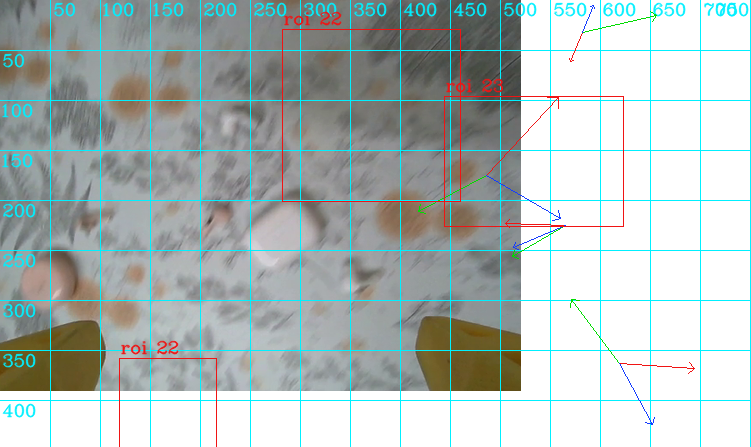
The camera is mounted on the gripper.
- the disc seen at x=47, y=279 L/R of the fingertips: left
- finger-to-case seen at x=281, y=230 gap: 171 mm
